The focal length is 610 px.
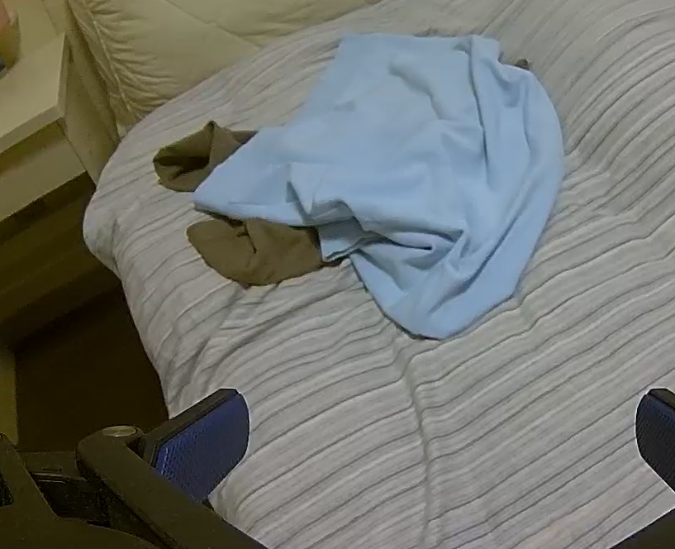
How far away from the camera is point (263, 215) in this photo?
65.0 centimetres

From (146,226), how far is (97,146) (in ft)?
1.53

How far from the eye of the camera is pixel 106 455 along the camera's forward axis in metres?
0.09

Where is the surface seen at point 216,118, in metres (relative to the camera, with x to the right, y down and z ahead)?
(-0.176, -0.218, 0.853)

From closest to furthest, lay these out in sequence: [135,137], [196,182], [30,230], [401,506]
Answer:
1. [401,506]
2. [196,182]
3. [135,137]
4. [30,230]

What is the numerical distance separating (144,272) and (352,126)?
29.4 cm

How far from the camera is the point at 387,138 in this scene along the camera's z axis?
680 millimetres

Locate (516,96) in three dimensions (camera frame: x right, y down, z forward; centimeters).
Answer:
(20.1, -20.4, 66.3)

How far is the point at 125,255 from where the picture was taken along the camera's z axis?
68.9 cm

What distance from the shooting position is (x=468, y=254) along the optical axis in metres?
0.55

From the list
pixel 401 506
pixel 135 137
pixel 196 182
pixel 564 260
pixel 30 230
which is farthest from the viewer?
pixel 30 230

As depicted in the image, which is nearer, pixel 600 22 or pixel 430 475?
pixel 430 475

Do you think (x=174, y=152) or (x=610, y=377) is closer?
(x=610, y=377)

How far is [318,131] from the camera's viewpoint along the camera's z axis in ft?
2.37

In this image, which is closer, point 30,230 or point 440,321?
point 440,321

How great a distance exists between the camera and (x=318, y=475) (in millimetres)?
476

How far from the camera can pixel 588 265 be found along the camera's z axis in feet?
1.77

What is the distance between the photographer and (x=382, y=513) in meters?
0.46

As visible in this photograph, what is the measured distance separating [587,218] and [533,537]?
1.039 ft

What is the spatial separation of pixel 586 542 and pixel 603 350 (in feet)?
0.55

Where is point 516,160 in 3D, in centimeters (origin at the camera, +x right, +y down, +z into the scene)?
(18.6, -11.9, 62.1)

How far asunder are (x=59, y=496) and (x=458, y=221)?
0.51m

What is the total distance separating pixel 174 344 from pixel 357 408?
0.685 feet
